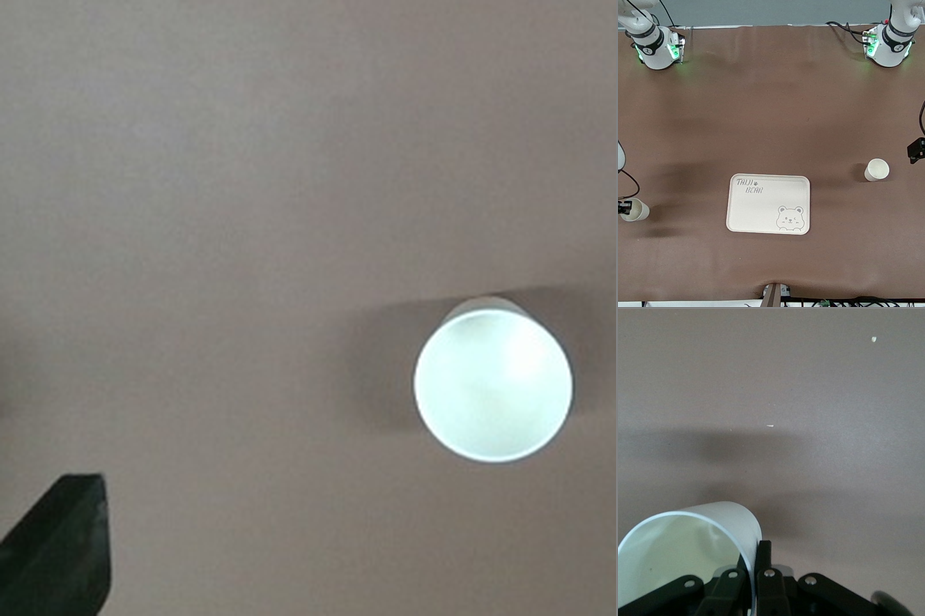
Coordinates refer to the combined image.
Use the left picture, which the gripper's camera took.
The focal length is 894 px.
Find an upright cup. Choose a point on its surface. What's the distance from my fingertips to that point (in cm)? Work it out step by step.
Where the fingertips would meet: pixel (369, 526), depth: about 16.4 cm
Upright cup: pixel (493, 382), depth: about 44.9 cm
Ahead = object depth - fingertip depth = 44.9 - 16.4 = 28.5 cm
Right of the fingertips: about 4.4 cm
Down from the fingertips: about 3.5 cm
Straight-line distance = sqrt(ahead^2 + right^2 + down^2) = sqrt(28.5^2 + 4.4^2 + 3.5^2) = 29.0 cm
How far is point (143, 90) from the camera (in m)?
0.514
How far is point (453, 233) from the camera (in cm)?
51.6
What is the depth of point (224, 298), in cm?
52.3
